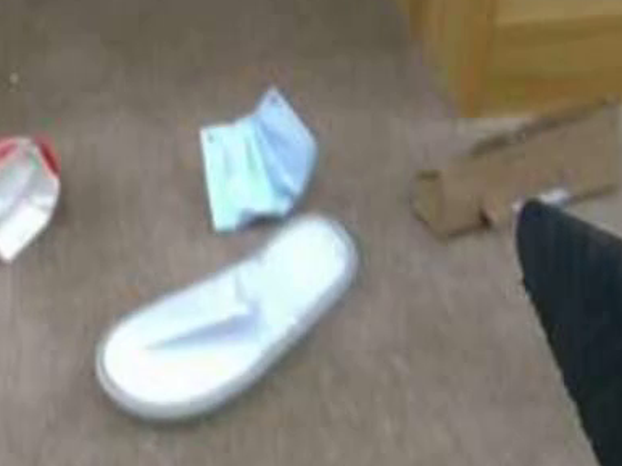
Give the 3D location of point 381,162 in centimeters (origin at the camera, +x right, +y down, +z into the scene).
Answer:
(6.8, -5.7, 86.3)

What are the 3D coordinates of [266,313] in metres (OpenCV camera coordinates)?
(-0.041, 0.051, 0.670)

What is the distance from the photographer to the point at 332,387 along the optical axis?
2.144ft

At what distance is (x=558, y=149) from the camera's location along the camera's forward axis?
809 mm

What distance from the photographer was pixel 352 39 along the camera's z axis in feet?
3.39

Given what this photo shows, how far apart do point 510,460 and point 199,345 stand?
24.3 cm

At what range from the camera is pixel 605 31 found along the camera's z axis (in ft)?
2.97

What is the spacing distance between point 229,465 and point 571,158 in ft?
1.38

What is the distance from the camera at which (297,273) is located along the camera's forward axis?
708 millimetres

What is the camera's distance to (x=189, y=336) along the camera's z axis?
63.4 cm

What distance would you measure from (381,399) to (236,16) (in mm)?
543

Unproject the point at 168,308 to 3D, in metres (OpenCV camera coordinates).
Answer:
(-0.123, 0.049, 0.655)

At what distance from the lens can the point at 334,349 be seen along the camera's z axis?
26.77 inches

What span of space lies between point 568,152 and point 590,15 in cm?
14.6

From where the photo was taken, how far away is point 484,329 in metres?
0.71

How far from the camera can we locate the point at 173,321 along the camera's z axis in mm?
645

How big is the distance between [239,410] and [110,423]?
0.10 meters
